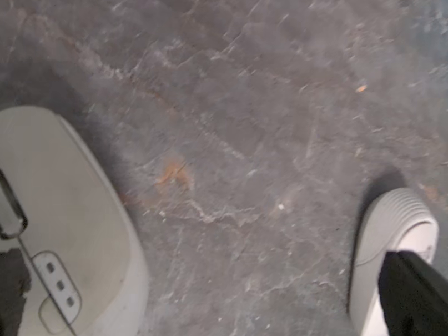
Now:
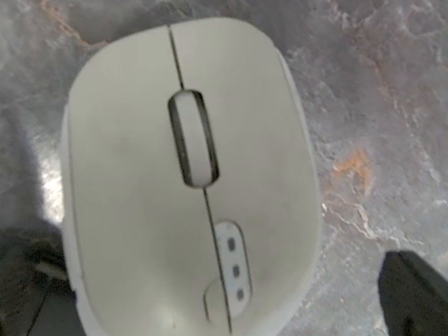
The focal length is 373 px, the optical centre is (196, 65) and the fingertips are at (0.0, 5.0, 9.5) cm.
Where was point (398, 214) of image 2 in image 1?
[224, 194]
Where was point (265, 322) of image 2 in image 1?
[105, 315]
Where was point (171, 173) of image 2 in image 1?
out of view
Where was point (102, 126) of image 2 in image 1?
out of view
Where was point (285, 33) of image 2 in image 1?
[75, 99]
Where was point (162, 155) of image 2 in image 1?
out of view
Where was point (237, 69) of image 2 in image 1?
[26, 140]
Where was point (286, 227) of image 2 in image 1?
[96, 238]
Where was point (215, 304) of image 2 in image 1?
[51, 317]
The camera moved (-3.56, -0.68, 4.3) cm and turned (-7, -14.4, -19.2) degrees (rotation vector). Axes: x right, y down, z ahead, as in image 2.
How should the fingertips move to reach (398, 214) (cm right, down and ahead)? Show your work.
Match in image 1: (224, 194)
Lens distortion: small
With the camera's turn undone = (224, 194) rotated by (7, 14.4, 19.2) degrees = (280, 167)
Disparity in x = 280 - 398 = -118 px
Pixels from centre = 280 - 196 = 84 px
Depth = (focal length · move right - pixels from centre · move ahead) / disparity = (373 · (-3.56) - 84 · 4.3) / (-118) = (-1327.88 - 361.2) / (-118) = -1689.08 / (-118) = 14.3 cm
Right of the camera ≈ 7.8 cm
Down from the camera ≈ 5.3 cm
Offset = (right, down, depth) - fingertips = (7.8, 5.3, 14.3) - (0.0, 5.0, 9.5) = (7.8, 0.3, 4.8) cm
Between the fingers? no
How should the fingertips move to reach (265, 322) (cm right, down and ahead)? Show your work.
Match in image 1: (105, 315)
Lens distortion: small
With the camera's turn undone = (105, 315) rotated by (7, 14.4, 19.2) degrees = (141, 221)
Disparity in x = 141 - 265 = -124 px
Pixels from centre = 141 - 196 = -55 px
Depth = (focal length · move right - pixels from centre · move ahead) / disparity = (373 · (-3.56) - (-55) · 4.3) / (-124) = (-1327.88 - (-236.5)) / (-124) = -1091.38 / (-124) = 8.8 cm
Right of the camera ≈ 1.6 cm
Down from the camera ≈ 5.7 cm
Offset = (right, down, depth) - fingertips = (1.6, 5.7, 8.8) - (0.0, 5.0, 9.5) = (1.6, 0.7, -0.7) cm
Between the fingers? yes
